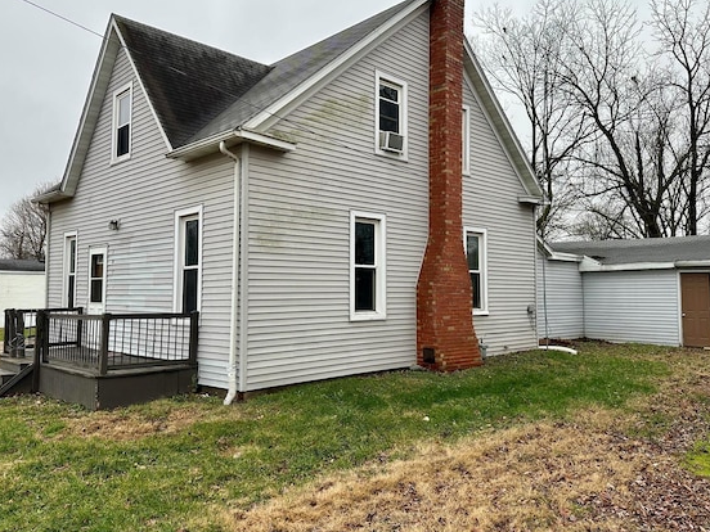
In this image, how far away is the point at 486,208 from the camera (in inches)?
480

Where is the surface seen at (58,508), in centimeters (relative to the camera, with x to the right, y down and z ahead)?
(-238, 195, 425)

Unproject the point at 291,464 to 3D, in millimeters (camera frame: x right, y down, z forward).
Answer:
(-634, 1977, 5272)

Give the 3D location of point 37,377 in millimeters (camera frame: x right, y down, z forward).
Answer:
(-5287, 1852, 8779)

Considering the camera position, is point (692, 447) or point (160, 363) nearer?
point (692, 447)

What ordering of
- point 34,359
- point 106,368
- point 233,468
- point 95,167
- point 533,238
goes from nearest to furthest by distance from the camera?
1. point 233,468
2. point 106,368
3. point 34,359
4. point 95,167
5. point 533,238

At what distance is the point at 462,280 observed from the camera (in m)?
10.6

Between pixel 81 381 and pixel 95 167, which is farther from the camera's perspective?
pixel 95 167

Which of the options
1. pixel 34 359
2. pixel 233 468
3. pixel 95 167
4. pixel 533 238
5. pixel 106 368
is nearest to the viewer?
pixel 233 468

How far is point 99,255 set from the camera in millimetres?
11260

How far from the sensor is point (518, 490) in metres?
4.62

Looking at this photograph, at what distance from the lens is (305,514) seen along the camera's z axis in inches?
163

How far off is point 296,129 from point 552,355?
820 centimetres

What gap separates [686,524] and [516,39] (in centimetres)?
2542

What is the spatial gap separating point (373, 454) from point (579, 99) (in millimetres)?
24665

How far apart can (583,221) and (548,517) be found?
2935cm

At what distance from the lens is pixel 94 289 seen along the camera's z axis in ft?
37.3

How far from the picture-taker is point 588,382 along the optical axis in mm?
9501

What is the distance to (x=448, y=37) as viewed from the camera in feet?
35.1

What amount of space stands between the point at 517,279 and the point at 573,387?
14.3 feet

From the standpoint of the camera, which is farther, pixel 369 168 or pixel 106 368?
pixel 369 168

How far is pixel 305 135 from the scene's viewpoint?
865 centimetres

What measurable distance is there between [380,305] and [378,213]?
170 cm
